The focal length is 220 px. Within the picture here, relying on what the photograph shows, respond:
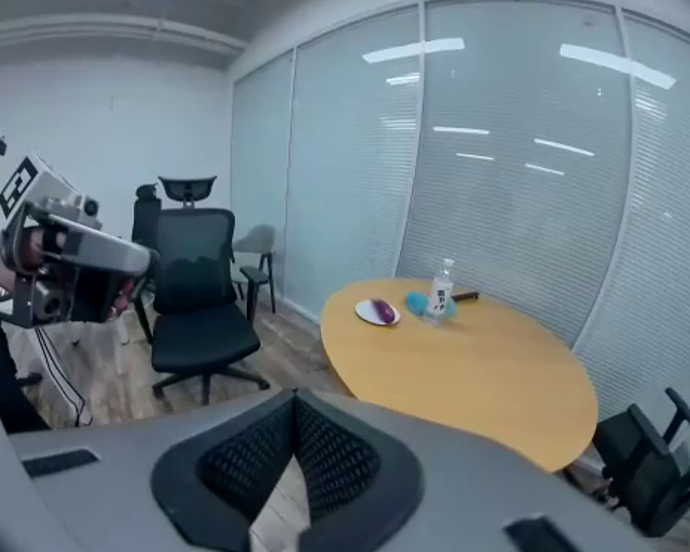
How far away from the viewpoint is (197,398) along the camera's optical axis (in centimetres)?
102.7

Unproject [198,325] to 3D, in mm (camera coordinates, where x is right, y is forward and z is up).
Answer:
(-770, 1015, -265)

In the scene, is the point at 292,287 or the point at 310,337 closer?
the point at 310,337

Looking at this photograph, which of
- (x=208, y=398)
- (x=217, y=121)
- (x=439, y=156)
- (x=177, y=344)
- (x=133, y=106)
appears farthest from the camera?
(x=217, y=121)

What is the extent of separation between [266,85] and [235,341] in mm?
2352

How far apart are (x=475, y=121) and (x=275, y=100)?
1.717m

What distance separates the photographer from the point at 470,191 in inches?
43.76

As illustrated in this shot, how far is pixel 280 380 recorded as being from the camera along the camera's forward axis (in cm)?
134.6

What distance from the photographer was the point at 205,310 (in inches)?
45.51

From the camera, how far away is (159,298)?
3.243 feet

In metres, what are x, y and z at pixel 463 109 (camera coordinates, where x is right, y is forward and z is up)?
(0.658, 1.008, 0.866)

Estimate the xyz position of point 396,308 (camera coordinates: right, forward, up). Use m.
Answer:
(0.201, 0.877, -0.126)

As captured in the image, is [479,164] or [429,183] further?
[429,183]

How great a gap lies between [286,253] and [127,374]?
5.430 feet

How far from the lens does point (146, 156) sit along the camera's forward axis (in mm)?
1675

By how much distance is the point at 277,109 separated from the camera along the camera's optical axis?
1748 mm

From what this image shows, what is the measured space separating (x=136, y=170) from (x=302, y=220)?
195.2cm

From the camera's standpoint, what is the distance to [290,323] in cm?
197.9

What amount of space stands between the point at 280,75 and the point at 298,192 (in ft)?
3.871

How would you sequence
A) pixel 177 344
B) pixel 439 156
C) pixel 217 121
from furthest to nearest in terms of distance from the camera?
pixel 217 121
pixel 439 156
pixel 177 344

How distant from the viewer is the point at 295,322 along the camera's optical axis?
2.007 m

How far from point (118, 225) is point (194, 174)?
1.050 metres
